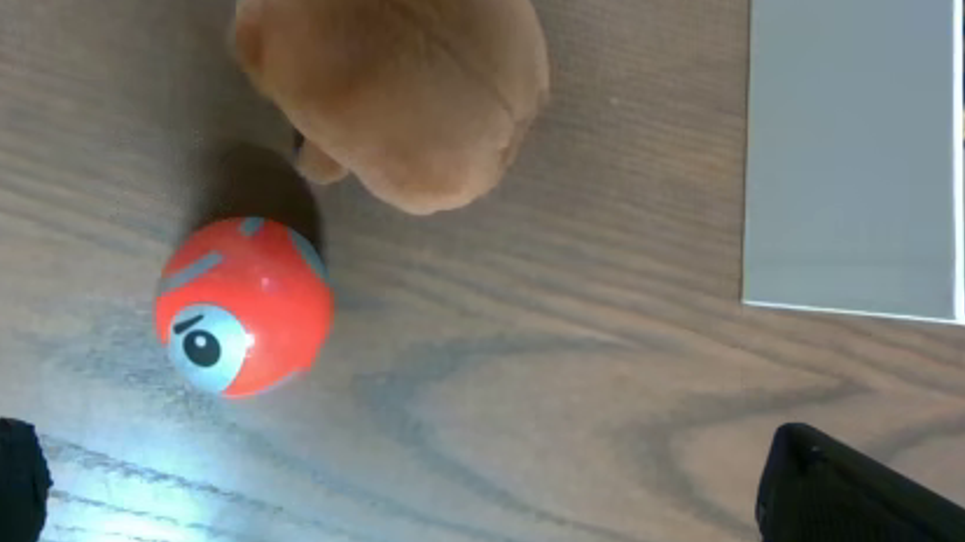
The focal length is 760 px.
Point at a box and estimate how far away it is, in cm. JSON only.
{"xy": [912, 230], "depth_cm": 23.6}
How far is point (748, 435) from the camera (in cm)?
31.7
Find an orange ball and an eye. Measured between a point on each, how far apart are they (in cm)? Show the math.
Orange ball: at (241, 314), depth ≈ 22.8 cm
Eye: at (206, 344), depth ≈ 22.9 cm
Difference in the image plane ≈ 1.5 cm
Depth difference = 22.9 - 22.8 = 0.1 cm
Distance = √(difference in the image plane² + depth difference²) = √(1.5² + 0.1²) = 1.5 cm
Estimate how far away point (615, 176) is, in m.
0.316
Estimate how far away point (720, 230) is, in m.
0.323
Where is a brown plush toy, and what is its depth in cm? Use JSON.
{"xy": [389, 29], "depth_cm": 22.3}
